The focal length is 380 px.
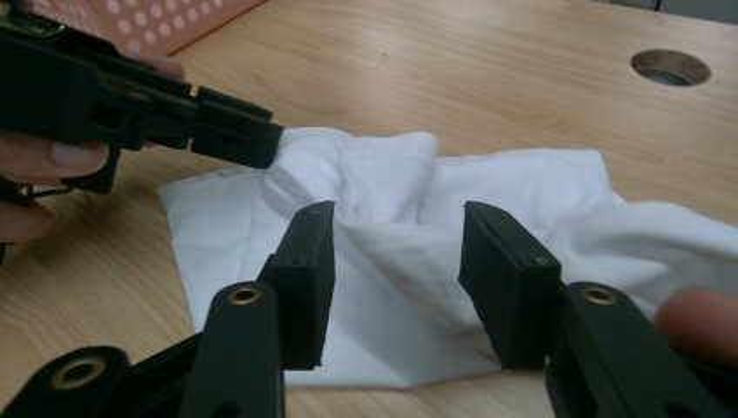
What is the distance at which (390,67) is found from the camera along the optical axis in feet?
0.98

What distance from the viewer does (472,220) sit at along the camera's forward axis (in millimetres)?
93

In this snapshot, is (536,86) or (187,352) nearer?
(187,352)

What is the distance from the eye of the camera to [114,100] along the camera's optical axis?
12.8 centimetres

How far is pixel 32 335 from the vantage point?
179 millimetres

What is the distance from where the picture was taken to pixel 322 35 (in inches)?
13.37

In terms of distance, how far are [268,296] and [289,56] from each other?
0.30m

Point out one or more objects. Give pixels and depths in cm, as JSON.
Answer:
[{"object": "cloth", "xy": [523, 187], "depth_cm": 18.2}]

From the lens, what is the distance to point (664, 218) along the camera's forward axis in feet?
0.37

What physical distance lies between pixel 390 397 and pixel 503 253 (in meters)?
0.10

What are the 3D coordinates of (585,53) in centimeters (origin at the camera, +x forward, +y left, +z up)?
(29.3, -17.0, 12.1)

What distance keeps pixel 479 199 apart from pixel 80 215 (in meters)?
0.23

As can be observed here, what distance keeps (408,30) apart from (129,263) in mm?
282

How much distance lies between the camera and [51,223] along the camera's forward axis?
0.619 feet

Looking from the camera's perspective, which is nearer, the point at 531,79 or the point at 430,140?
the point at 430,140

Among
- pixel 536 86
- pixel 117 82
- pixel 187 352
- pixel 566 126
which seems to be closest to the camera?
pixel 187 352

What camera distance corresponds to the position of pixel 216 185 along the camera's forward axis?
0.21 metres

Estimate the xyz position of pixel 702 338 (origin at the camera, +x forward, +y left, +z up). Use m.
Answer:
(0.067, -0.059, -0.023)
